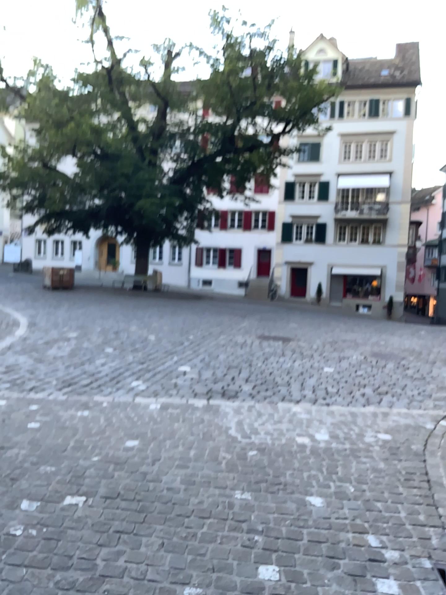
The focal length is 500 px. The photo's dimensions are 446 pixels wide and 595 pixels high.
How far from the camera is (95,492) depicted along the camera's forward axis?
9.35 feet

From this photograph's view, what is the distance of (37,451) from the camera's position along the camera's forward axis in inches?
133

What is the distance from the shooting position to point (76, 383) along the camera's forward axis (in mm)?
4887

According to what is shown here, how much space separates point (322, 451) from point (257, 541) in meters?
1.42

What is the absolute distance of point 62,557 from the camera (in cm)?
222

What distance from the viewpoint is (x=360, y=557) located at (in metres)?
2.41

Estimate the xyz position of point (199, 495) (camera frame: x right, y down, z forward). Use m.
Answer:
(-0.13, 1.19, 2.92)

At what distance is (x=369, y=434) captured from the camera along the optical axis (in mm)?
4152

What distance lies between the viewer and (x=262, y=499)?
292 cm

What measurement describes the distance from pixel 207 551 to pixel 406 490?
1.50 metres

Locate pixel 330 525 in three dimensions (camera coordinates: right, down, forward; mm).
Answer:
(579, 1259, 2689)

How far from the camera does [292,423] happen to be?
14.4 ft

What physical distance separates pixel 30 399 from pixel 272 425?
210 centimetres

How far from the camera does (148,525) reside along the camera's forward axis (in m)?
2.54

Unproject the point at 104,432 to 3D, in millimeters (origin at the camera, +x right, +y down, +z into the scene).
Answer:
(-897, 1078, 3818)
